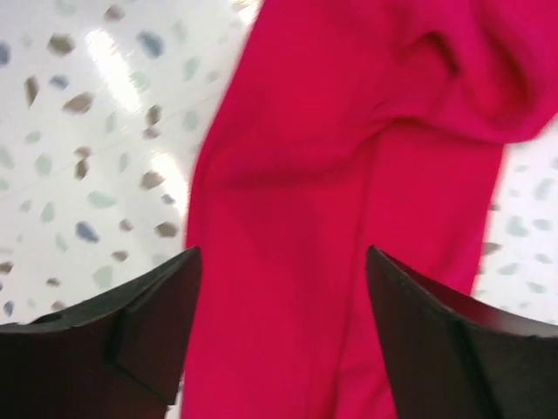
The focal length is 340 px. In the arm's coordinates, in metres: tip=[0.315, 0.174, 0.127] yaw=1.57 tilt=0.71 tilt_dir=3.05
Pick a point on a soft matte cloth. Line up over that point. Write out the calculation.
Soft matte cloth: pixel (369, 113)
Going straight down, the gripper lands at: (272, 214)
Offset right in the picture ≈ 0.070 m
Offset up in the picture ≈ 0.073 m
Picture right, in the arm's axes = (cos(yaw), sin(yaw)) = (cos(1.57), sin(1.57)) = (0.001, 1.000)
Picture up, in the arm's axes = (-sin(yaw), cos(yaw)) = (-1.000, 0.001)
Move = offset right × picture right + offset up × picture up = 0.070 × (0.001, 1.000) + 0.073 × (-1.000, 0.001) = (-0.073, 0.070) m
Target = tip + move = (0.315, 0.174) + (-0.073, 0.070) = (0.242, 0.244) m
Distance to move = √((-0.073)² + 0.070²) = 0.101 m
Lined up before moving (within 0.02 m)? 0.101 ≥ 0.02, so no
